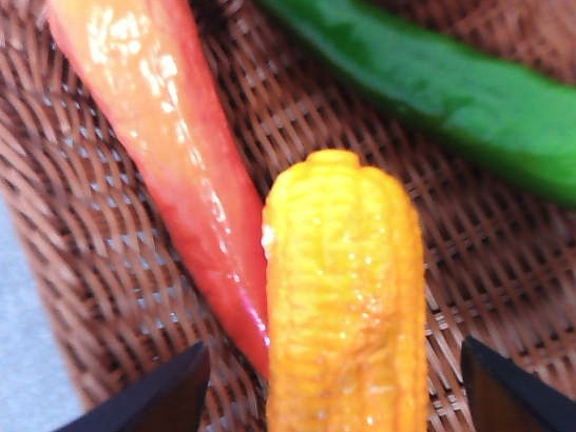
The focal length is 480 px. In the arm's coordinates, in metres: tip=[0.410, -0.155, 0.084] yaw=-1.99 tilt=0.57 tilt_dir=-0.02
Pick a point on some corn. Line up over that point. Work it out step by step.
Corn: at (346, 408)
Where the gripper would land: (341, 352)
Offset right in the picture ≈ 0.001 m
Offset up in the picture ≈ -0.014 m
Picture right, in the arm's axes = (cos(yaw), sin(yaw)) = (cos(-1.99), sin(-1.99)) = (-0.407, -0.913)
Picture up, in the arm's axes = (-sin(yaw), cos(yaw)) = (0.913, -0.407)
Move = offset right × picture right + offset up × picture up = 0.001 × (-0.407, -0.913) + (-0.014) × (0.913, -0.407) = (-0.013, 0.005) m
Goal = tip + move = (0.410, -0.155) + (-0.013, 0.005) = (0.397, -0.150) m
Length of the move = √((-0.013)² + 0.005²) = 0.014 m
Lined up already (within 0.02 m)? 0.014 < 0.02, so yes
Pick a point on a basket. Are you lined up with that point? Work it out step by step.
Basket: at (559, 289)
Where the gripper would land: (341, 352)
Offset right in the picture ≈ 0.061 m
Offset up in the picture ≈ 0.017 m
Picture right, in the arm's axes = (cos(yaw), sin(yaw)) = (cos(-1.99), sin(-1.99)) = (-0.407, -0.913)
Picture up, in the arm's axes = (-sin(yaw), cos(yaw)) = (0.913, -0.407)
Move = offset right × picture right + offset up × picture up = 0.061 × (-0.407, -0.913) + 0.017 × (0.913, -0.407) = (-0.009, -0.063) m
Goal = tip + move = (0.410, -0.155) + (-0.009, -0.063) = (0.401, -0.218) m
Length of the move = √((-0.009)² + (-0.063)²) = 0.064 m
Lined up (within 0.02 m)? 0.064 ≥ 0.02, so no
